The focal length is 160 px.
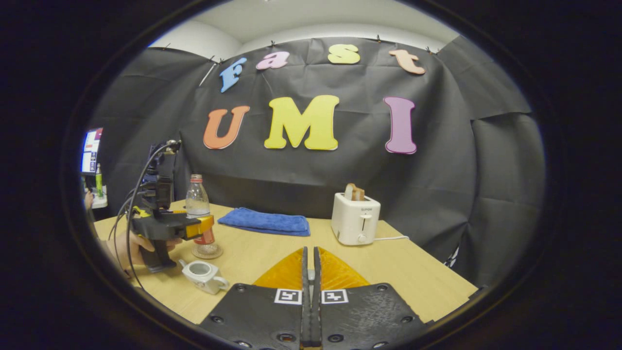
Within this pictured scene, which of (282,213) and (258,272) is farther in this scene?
(282,213)

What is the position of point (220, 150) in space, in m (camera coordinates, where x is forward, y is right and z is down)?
(0.753, -0.467, -0.241)

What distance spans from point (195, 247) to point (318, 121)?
685mm

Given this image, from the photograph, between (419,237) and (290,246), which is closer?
(290,246)

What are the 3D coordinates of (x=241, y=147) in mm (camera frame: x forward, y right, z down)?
(725, -328, -238)

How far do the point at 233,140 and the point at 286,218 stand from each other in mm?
527

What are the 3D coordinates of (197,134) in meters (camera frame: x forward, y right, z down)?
(0.755, -0.671, -0.379)

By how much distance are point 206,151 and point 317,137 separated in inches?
25.37

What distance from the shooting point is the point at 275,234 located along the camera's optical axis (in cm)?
52.1

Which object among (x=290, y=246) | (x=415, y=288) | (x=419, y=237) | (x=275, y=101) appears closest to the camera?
(x=415, y=288)

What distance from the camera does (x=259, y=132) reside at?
0.702m

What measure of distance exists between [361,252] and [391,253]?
0.291ft

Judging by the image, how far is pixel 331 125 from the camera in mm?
611

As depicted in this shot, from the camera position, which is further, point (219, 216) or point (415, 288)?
point (219, 216)

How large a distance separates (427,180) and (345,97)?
526 millimetres

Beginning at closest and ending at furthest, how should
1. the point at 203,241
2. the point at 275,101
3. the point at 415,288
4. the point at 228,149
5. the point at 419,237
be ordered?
1. the point at 415,288
2. the point at 203,241
3. the point at 419,237
4. the point at 275,101
5. the point at 228,149

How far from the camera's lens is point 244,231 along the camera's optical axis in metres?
0.521

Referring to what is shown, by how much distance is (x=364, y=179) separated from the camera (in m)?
0.616

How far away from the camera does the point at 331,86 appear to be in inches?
23.39

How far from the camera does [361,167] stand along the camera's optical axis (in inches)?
23.86

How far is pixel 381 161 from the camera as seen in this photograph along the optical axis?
57.8cm

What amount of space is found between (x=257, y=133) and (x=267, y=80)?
371 millimetres

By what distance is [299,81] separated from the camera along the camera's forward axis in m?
0.628
